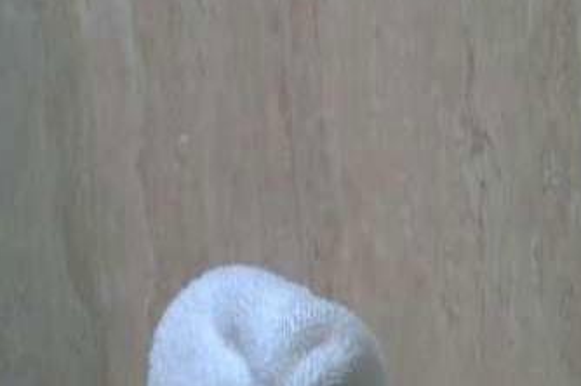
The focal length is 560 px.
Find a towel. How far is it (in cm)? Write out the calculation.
Pixel: (258, 362)
Edge pixels: (148, 371), (385, 381)
Apparent size = √((385 − 148)² + (381 − 371)²) = 237 px
Physical size ≈ 9.6 cm
Distance from the camera = focal length × physical size / apparent size = 560 × 9.6 / 237 = 22.7 cm
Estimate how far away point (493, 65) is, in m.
0.353
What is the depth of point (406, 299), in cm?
36.7
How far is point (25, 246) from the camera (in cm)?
39.5
